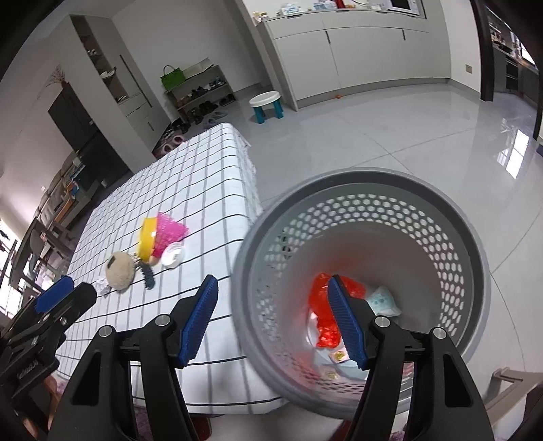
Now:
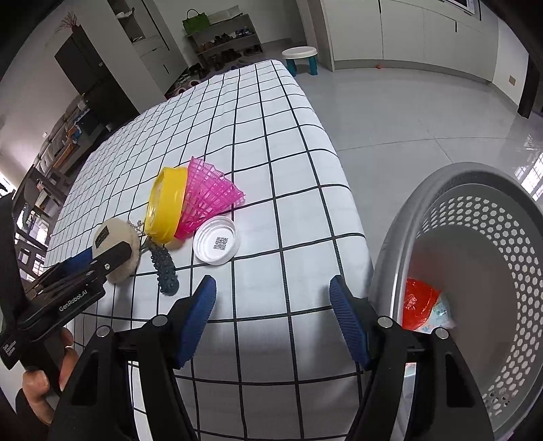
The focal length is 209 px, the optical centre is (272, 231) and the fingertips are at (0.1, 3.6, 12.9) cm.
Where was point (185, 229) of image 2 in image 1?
[158, 251]
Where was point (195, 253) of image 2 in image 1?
[163, 263]
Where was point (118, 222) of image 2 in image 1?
[121, 254]
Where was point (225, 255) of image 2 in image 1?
[175, 262]
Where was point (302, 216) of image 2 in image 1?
[213, 235]
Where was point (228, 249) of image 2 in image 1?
[178, 259]
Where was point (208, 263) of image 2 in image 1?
[169, 268]
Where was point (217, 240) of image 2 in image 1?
[174, 255]
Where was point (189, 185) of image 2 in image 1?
[159, 228]
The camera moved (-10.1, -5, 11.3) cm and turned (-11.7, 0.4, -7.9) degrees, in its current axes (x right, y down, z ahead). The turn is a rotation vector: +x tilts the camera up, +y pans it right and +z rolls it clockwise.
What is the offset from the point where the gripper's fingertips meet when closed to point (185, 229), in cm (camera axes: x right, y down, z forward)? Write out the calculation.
Same point in image 1: (158, 251)
Lens distortion: noticeable, but triangulation still works here
Corrected for the turn = (158, 251) rotated by (11.7, -0.4, 7.9) degrees = (156, 192)
Parallax in y = 192 - 229 = -37 px
Pixels from centre = 192 - 231 = -39 px
Depth = (focal length · move down - pixels from centre · move ahead) / parallax = (209 · (-5) - (-39) · 11.3) / (-37) = (-1045 - (-440.7)) / (-37) = -604.3 / (-37) = 16.3 cm
Right of the camera ≈ -7.2 cm
Down from the camera ≈ -0.2 cm
Offset = (right, down, depth) - fingertips = (-7.2, -0.2, 16.3) - (0.1, 3.6, 12.9) = (-7.3, -3.8, 3.4) cm
Would closing now pinch that exact spot? no
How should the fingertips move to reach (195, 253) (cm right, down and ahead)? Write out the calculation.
Same point in image 1: (163, 263)
Lens distortion: noticeable, but triangulation still works here
Corrected for the turn = (163, 263) rotated by (11.7, -0.4, 7.9) degrees = (161, 205)
Parallax in y = 205 - 253 = -48 px
Pixels from centre = 205 - 231 = -26 px
Depth = (focal length · move down - pixels from centre · move ahead) / parallax = (209 · (-5) - (-26) · 11.3) / (-48) = (-1045 - (-293.8)) / (-48) = -751.2 / (-48) = 15.7 cm
Right of the camera ≈ -6.1 cm
Down from the camera ≈ 1.7 cm
Offset = (right, down, depth) - fingertips = (-6.1, 1.7, 15.7) - (0.1, 3.6, 12.9) = (-6.2, -1.9, 2.8) cm
Would closing now pinch that exact spot? no
